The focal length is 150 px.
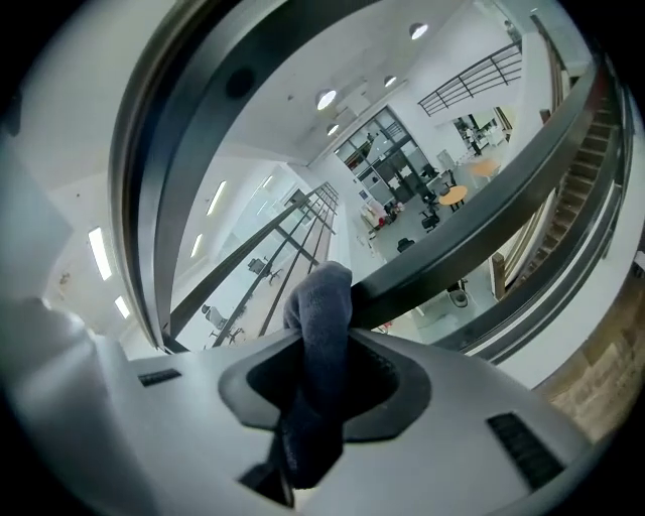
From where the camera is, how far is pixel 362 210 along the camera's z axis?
7913 millimetres

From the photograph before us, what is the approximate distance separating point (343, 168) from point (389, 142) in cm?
279.2

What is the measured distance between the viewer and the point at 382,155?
6766mm

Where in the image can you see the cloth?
(320, 307)

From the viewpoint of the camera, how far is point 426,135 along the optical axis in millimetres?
5468

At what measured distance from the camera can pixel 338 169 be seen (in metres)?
7.158

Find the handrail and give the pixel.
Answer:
(177, 130)

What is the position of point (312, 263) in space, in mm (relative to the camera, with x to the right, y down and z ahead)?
(-107, 123, 1732)

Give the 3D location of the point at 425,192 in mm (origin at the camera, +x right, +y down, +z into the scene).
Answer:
(4399, -2544, 5511)

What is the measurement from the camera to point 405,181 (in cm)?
709.7

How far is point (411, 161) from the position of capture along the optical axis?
652.4 centimetres

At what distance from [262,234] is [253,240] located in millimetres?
144

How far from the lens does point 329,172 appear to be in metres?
7.264

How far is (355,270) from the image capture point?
1779 mm
